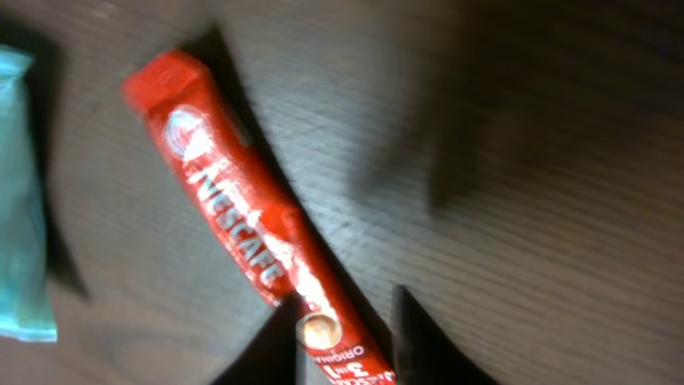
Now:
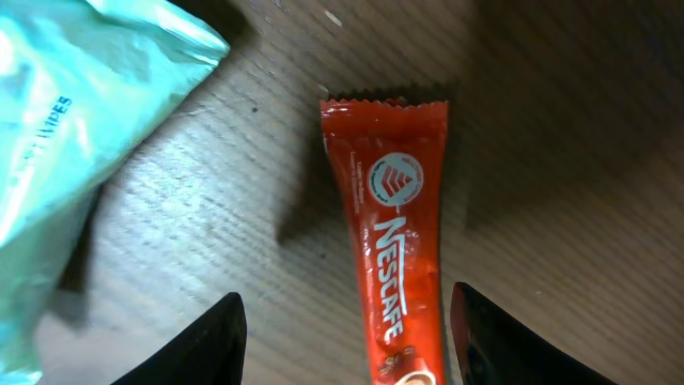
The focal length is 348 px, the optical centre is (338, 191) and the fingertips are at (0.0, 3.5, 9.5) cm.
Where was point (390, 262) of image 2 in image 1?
[226, 210]
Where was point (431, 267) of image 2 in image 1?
[288, 209]
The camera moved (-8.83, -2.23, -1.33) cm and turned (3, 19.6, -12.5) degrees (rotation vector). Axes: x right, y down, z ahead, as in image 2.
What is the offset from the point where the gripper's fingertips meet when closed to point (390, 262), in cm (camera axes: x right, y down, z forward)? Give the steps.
Match in image 1: (226, 210)
Lens distortion: small
Corrected for the turn = (226, 210) rotated by (-3, -19.6, 12.5) degrees = (68, 189)
Shift in x = 68 - 390 = -322 px
Pixels from centre = 68 - 338 = -270 px
Depth = (focal length * move right - pixels from centre * move ahead) / shift = (348 * (-8.83) - (-270) * (-1.33)) / (-322) = (-3072.84 - 359.1) / (-322) = -3431.94 / (-322) = 10.7 cm
Right of the camera = (x - centre x) * depth / focal length = (390 - 338) * 10.7 / 348 = 1.6 cm
Down from the camera = (y - centre y) * depth / focal length = (262 - 191) * 10.7 / 348 = 2.2 cm
Offset = (right, down, depth) - fingertips = (1.6, 2.2, 10.7) - (0.0, 3.5, 9.5) = (1.6, -1.3, 1.2) cm
Between the fingers? no
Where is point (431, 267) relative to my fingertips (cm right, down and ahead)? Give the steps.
Match in image 1: (288, 209)
Lens distortion: small
Corrected for the turn = (288, 209) rotated by (-3, -19.6, 12.5) degrees = (150, 204)
Shift in x = 150 - 431 = -281 px
Pixels from centre = 150 - 338 = -188 px
Depth = (focal length * move right - pixels from centre * move ahead) / shift = (348 * (-8.83) - (-188) * (-1.33)) / (-281) = (-3072.84 - 250.04) / (-281) = -3322.88 / (-281) = 11.8 cm
Right of the camera = (x - centre x) * depth / focal length = (431 - 338) * 11.8 / 348 = 3.2 cm
Down from the camera = (y - centre y) * depth / focal length = (267 - 191) * 11.8 / 348 = 2.6 cm
Offset = (right, down, depth) - fingertips = (3.2, 2.6, 11.8) - (0.0, 3.5, 9.5) = (3.2, -0.9, 2.3) cm
Between the fingers? no
